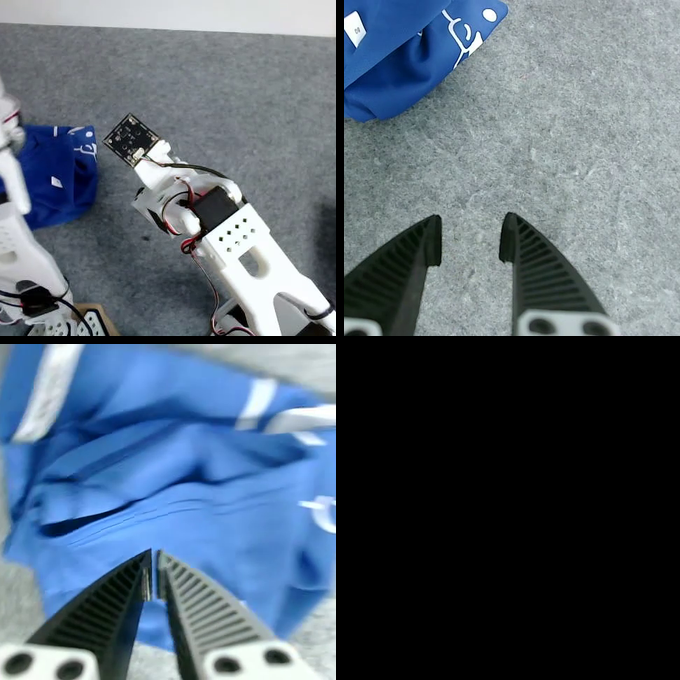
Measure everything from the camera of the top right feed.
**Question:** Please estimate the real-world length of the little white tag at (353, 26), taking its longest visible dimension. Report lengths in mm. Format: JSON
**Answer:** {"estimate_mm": 16}

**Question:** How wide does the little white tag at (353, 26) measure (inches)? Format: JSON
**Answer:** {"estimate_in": 0.4}

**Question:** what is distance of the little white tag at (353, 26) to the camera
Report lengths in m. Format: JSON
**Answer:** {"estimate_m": 0.194}

